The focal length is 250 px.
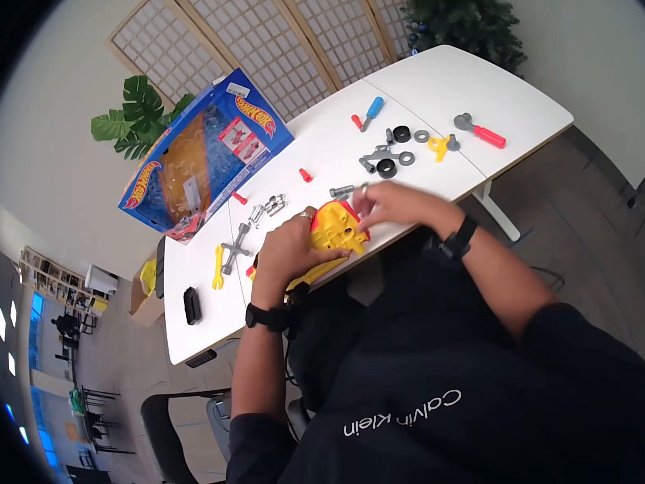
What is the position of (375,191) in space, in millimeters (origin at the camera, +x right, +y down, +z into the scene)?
(82, -80, 379)

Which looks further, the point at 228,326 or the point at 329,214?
the point at 228,326

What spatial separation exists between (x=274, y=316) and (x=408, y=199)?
0.868 ft

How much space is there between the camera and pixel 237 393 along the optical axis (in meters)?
0.318

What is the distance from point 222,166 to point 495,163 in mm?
769

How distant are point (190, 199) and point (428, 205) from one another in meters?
0.703

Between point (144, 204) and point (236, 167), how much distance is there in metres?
0.336

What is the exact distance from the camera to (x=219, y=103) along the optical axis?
1.773 ft

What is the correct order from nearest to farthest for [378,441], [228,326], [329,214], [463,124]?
[378,441] < [329,214] < [463,124] < [228,326]

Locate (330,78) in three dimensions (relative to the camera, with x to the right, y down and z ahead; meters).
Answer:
(0.021, -0.947, 1.215)

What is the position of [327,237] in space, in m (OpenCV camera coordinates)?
(0.008, -0.008, 0.416)

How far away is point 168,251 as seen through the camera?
2.789ft

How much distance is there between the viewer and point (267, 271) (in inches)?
14.36

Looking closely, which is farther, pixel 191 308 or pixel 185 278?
pixel 185 278

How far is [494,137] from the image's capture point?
0.399 meters

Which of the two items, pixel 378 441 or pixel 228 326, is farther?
pixel 228 326

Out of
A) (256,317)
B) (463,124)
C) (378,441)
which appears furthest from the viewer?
(463,124)

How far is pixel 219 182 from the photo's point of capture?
77.4 cm

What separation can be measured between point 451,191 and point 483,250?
19.7 centimetres

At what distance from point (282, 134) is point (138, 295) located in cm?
190.5

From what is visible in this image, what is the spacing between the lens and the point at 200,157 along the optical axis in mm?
670

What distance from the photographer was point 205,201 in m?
0.798

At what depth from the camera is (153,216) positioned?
2.208 ft
